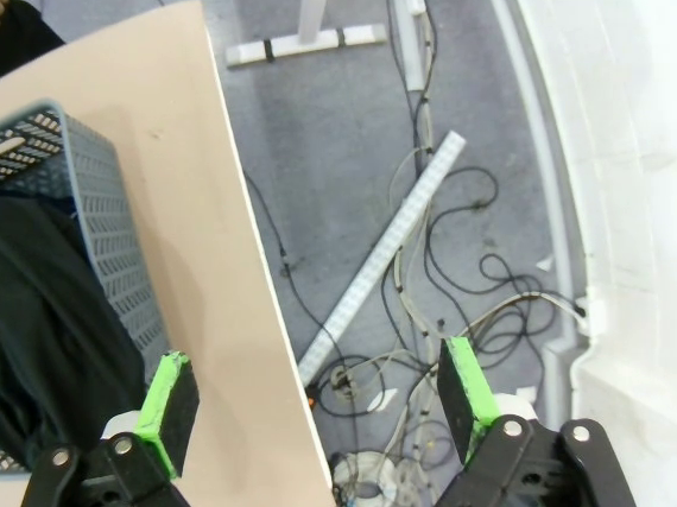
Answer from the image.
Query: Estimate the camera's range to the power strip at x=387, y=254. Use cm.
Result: 132.0
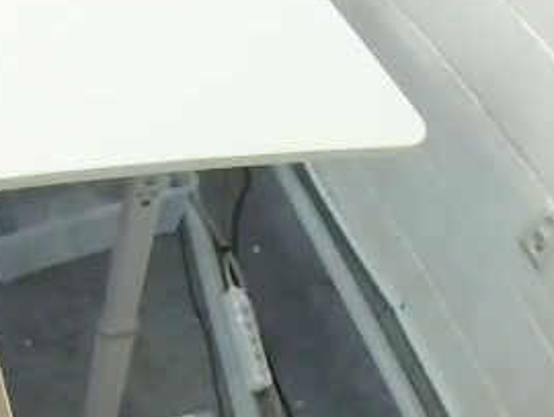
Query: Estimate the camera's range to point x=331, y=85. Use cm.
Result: 87.7
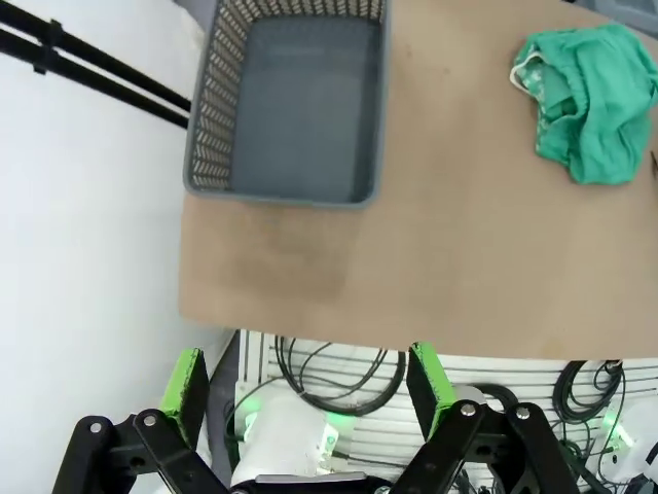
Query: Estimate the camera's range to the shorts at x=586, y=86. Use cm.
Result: 37.9
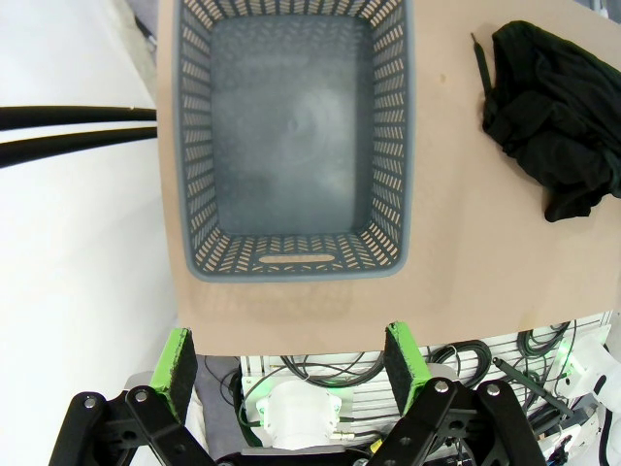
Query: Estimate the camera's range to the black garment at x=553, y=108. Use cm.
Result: 33.3
